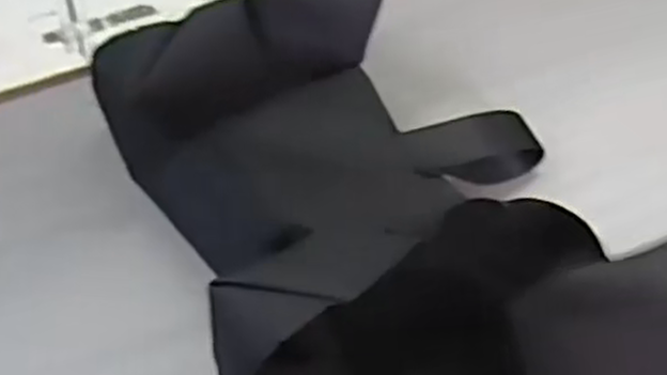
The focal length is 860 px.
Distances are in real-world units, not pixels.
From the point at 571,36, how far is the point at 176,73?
251 mm

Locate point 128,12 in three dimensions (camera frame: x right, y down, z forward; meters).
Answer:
(-0.129, -0.111, 0.547)

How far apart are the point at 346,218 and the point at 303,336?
2.05 inches

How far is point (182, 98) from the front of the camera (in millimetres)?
414

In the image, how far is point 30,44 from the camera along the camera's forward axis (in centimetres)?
53.7

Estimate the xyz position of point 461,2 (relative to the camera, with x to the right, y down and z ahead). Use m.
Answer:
(0.080, -0.116, 0.535)

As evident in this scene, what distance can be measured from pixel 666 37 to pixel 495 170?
159mm

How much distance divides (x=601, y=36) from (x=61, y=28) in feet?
1.10

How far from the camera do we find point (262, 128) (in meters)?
0.39

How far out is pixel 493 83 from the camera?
19.83 inches

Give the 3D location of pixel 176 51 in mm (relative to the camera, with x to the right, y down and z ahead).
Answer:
(-73, -64, 405)

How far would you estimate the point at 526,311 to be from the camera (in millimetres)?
241

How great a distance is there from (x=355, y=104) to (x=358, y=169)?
1.86 inches

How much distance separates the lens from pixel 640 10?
1.725ft

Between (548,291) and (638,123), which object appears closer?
(548,291)

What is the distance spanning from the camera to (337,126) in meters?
0.40

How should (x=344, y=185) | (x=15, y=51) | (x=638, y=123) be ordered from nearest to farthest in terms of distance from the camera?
(x=344, y=185), (x=638, y=123), (x=15, y=51)

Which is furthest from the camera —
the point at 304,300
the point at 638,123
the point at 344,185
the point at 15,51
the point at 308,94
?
the point at 15,51

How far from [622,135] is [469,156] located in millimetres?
105

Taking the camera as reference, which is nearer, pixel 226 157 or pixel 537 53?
pixel 226 157

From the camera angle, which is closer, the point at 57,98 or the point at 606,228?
the point at 606,228

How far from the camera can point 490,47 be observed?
0.52 m

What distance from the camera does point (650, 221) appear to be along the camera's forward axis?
1.431 ft
